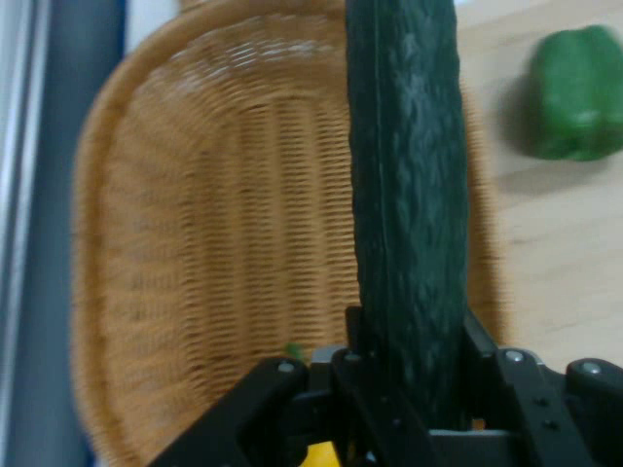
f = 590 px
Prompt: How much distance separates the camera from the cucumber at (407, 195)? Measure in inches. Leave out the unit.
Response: 5.6

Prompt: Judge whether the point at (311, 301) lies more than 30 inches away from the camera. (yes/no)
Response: no

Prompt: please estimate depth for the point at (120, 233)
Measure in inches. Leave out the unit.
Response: 16.2

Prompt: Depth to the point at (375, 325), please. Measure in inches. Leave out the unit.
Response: 5.8

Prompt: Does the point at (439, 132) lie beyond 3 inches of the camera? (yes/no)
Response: yes

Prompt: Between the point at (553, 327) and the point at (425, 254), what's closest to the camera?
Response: point at (425, 254)

